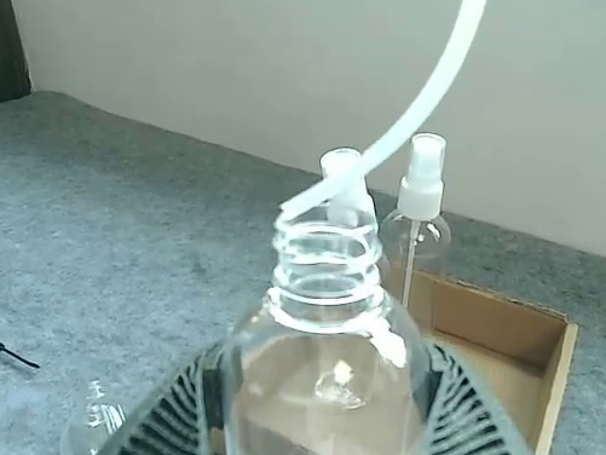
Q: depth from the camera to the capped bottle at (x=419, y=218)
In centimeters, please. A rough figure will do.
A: 28 cm
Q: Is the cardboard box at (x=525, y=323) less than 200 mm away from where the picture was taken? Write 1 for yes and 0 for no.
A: 0
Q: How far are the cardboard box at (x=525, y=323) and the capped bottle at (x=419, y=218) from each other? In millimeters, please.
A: 100 mm
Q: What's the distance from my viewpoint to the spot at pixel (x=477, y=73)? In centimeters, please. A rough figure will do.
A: 44 cm
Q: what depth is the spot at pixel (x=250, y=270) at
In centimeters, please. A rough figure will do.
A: 41 cm
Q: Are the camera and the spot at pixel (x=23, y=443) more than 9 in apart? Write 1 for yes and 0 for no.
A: 1
